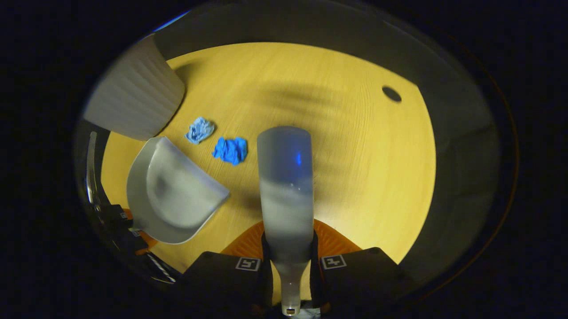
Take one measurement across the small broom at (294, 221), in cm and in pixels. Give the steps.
Real size ~ 3.3 cm
Endpoints: (263, 223), (313, 220)
Size in the image = sqrt((313 - 263)**2 + (223 - 220)**2) = 50 px
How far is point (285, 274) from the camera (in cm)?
9.6
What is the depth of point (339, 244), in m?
0.084
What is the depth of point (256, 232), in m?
0.103
